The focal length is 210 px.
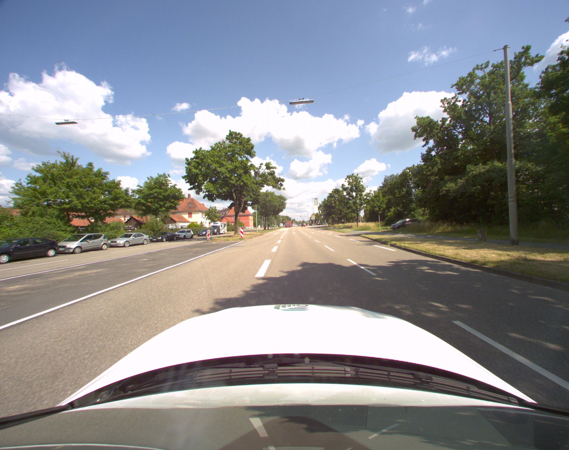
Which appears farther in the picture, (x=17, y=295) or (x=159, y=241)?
(x=159, y=241)

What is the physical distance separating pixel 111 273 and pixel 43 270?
14.7ft

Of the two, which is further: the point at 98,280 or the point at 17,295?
the point at 98,280

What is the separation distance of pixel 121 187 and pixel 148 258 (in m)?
20.7

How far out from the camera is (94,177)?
2184cm

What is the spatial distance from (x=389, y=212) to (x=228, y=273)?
5886 cm

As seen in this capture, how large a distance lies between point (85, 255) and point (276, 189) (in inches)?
815

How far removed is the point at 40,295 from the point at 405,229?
104 ft

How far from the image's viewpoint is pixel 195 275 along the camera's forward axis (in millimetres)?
6630

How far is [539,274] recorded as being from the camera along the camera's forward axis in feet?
17.7

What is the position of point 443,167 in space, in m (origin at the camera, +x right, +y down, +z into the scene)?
(16.51, -5.85, 22.61)

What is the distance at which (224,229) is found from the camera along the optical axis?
2075 inches

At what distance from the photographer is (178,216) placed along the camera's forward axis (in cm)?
5777

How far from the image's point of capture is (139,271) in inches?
286

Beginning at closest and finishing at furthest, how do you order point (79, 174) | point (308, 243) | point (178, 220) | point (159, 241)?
point (308, 243), point (79, 174), point (159, 241), point (178, 220)

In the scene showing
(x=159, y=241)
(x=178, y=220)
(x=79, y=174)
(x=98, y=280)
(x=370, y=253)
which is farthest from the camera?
(x=178, y=220)

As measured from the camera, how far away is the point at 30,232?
1642cm

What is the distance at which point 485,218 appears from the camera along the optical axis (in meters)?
21.2

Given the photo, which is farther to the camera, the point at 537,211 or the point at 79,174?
the point at 79,174

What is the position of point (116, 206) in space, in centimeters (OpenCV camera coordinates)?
(-1910, -183, 2357)

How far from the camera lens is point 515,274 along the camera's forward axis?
5.81 metres

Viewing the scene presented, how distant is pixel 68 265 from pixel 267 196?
162ft

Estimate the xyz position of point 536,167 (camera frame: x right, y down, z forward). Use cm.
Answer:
(1993, -448, 1710)
